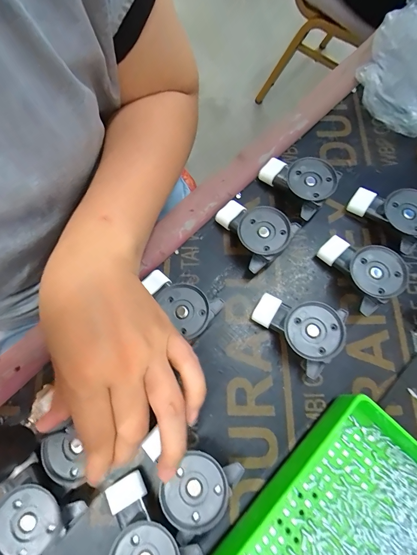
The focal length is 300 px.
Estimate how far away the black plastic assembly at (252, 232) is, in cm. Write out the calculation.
Opposite edges: (230, 200), (277, 256)
True size ≈ 6.3 cm
Apparent size = √((277 - 230)² + (256 - 200)²) = 73 px
Depth = focal length · true size / apparent size = 300 · 6.3 / 73 = 25.9 cm
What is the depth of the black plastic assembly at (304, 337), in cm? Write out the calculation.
Opposite edges: (264, 293), (331, 360)
True size ≈ 7.4 cm
Apparent size = √((331 - 264)² + (360 - 293)²) = 95 px
Depth = focal length · true size / apparent size = 300 · 7.4 / 95 = 23.4 cm
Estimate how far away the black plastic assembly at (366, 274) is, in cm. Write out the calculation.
Opposite edges: (334, 235), (387, 302)
True size ≈ 7.1 cm
Apparent size = √((387 - 334)² + (302 - 235)²) = 85 px
Depth = focal length · true size / apparent size = 300 · 7.1 / 85 = 25.1 cm
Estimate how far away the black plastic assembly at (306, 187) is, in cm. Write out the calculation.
Opposite edges: (270, 159), (321, 205)
True size ≈ 6.2 cm
Apparent size = √((321 - 270)² + (205 - 159)²) = 69 px
Depth = focal length · true size / apparent size = 300 · 6.2 / 69 = 27.0 cm
